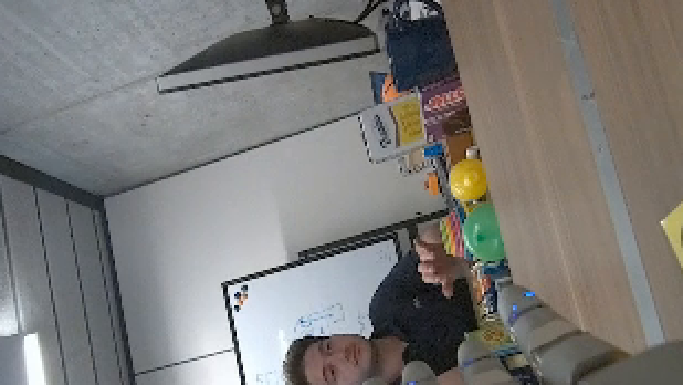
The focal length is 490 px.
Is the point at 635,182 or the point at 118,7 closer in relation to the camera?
the point at 635,182

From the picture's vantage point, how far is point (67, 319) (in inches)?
77.77

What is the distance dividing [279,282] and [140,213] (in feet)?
3.025

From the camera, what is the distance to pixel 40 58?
5.166ft

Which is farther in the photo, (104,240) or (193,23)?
(104,240)

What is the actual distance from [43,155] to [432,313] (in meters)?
1.721

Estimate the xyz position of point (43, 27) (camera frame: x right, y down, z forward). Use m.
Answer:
(-0.858, -0.419, 1.472)

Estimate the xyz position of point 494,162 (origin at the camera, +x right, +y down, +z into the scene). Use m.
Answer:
(0.146, -0.022, 0.499)

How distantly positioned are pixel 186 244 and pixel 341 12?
1.259 metres

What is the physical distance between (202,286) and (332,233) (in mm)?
686

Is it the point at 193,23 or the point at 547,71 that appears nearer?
the point at 547,71

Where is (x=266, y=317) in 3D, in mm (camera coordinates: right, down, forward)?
(-323, 491, 2017)

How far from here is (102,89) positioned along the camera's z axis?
178.1cm

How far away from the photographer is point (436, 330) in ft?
4.286

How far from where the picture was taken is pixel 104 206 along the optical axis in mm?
2520

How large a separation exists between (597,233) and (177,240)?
7.729 ft

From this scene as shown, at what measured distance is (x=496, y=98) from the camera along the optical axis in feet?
1.468

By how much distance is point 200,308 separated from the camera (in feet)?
7.589

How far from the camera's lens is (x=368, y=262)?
2.014m

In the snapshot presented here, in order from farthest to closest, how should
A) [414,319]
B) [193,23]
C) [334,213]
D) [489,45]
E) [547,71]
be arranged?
1. [334,213]
2. [193,23]
3. [414,319]
4. [489,45]
5. [547,71]

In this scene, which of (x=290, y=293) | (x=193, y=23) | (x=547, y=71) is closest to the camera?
(x=547, y=71)

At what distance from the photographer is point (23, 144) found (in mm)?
1940

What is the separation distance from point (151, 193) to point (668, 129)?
255.7cm
